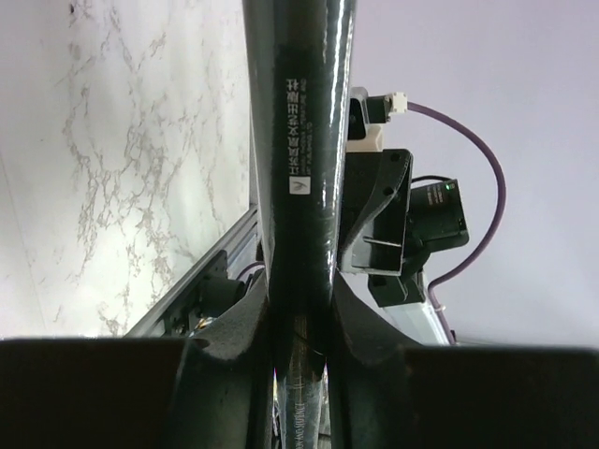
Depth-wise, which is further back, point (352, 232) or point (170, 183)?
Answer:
point (170, 183)
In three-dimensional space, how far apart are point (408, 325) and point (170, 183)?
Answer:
35.1 centimetres
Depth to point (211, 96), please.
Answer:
54.0 centimetres
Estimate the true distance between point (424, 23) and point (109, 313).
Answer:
66.7 centimetres
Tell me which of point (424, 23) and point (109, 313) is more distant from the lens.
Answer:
point (424, 23)
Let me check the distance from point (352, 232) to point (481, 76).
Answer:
57.2 centimetres
